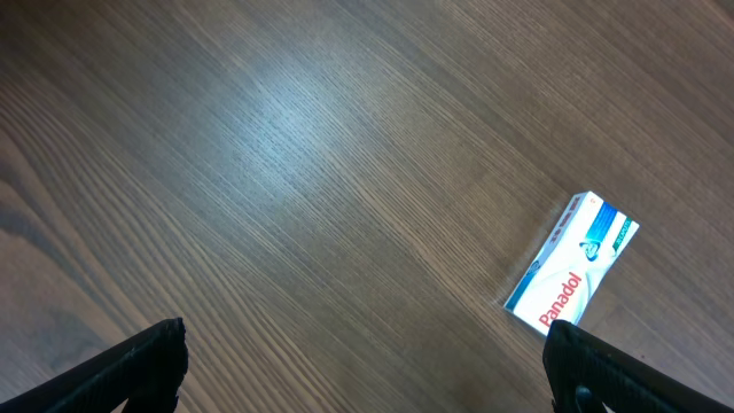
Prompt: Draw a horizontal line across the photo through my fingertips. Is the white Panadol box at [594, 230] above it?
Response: Yes.

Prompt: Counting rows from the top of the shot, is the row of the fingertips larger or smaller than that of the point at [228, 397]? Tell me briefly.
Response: The row number is smaller for the fingertips.

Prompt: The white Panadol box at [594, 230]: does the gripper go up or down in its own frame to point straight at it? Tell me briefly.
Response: Shift down.

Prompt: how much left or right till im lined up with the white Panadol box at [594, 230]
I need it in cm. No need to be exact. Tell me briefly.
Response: Should be 18 cm right.

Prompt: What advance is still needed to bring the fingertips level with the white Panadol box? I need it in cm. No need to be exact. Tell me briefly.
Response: I'd say 19 cm.

